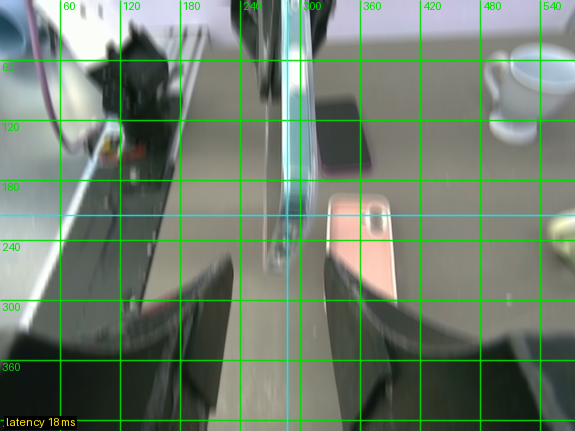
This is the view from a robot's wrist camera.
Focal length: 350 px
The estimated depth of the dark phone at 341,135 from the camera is 51.2 cm.
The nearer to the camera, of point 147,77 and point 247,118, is point 147,77.
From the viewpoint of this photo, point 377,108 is 55.2 cm away.
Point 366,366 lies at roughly 7.8 cm from the camera.
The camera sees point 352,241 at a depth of 41.9 cm.
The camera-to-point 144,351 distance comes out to 5.7 cm.
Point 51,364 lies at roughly 3.8 cm from the camera.
